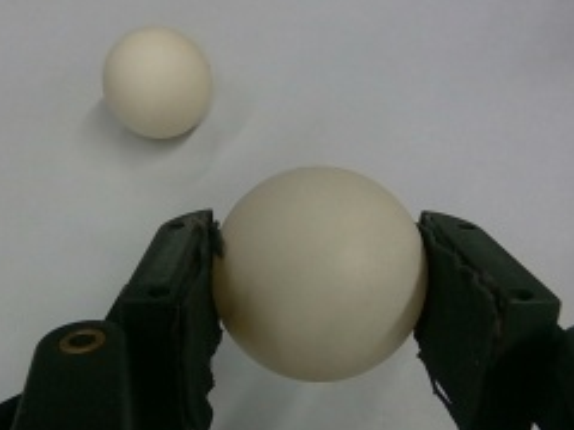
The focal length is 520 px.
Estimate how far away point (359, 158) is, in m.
0.200
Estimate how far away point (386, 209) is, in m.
0.080
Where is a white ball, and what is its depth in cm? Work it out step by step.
Pixel: (319, 278)
Endpoints: (319, 168), (319, 381)
Apparent span = 381 − 168 = 213 px
Real span ≈ 3.3 cm
Depth = focal length × real span ÷ apparent span = 520 × 3.3 ÷ 213 = 8.1 cm
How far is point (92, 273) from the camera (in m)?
0.183
